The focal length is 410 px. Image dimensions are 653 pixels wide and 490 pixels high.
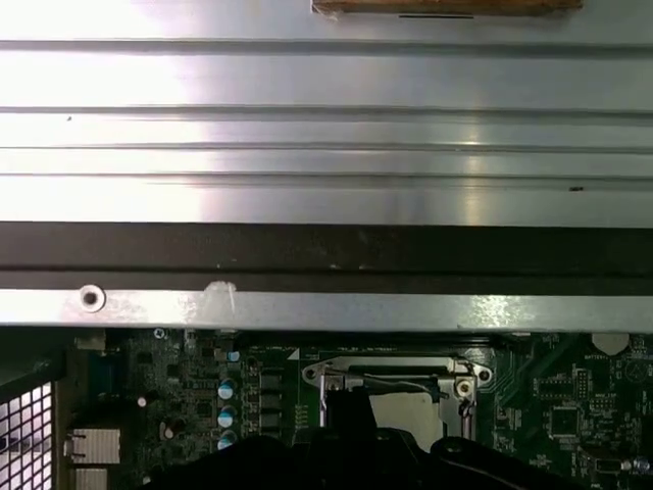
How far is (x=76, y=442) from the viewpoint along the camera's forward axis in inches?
7.47

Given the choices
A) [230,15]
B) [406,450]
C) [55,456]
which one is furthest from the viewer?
[230,15]

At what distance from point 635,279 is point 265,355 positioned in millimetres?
180

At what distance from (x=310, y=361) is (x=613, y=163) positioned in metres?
0.222

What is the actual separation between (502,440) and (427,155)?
6.62 inches

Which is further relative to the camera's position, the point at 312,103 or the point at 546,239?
the point at 312,103

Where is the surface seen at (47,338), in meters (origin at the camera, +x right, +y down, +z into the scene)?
(-0.102, 0.033, 0.148)

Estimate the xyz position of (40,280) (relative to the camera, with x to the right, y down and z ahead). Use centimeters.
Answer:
(-5.0, 0.5, 7.0)

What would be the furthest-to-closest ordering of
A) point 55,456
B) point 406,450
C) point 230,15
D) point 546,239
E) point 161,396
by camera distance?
point 230,15
point 161,396
point 55,456
point 406,450
point 546,239

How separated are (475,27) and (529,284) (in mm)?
229

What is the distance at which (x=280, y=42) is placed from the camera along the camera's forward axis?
24.2 centimetres

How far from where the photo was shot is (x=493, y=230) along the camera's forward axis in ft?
0.227

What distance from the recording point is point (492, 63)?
0.243 m

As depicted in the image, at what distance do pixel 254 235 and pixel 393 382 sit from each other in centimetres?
16.9

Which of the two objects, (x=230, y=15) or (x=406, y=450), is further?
(x=230, y=15)

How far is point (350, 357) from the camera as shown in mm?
217

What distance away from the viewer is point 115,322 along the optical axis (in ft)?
0.231

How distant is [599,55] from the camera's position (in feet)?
0.797

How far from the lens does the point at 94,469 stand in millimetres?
191

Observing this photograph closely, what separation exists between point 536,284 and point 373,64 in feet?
0.686

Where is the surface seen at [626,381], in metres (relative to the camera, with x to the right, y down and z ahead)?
(0.166, 0.073, 0.220)

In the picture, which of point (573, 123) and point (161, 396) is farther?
point (573, 123)

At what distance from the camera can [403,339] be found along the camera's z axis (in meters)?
0.217
